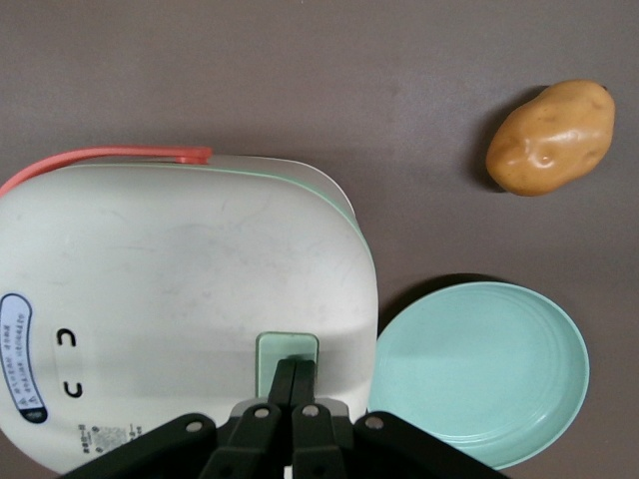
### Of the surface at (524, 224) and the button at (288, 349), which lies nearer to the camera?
button at (288, 349)

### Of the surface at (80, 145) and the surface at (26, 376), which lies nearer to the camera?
surface at (26, 376)

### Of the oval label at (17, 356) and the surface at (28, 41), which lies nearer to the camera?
oval label at (17, 356)

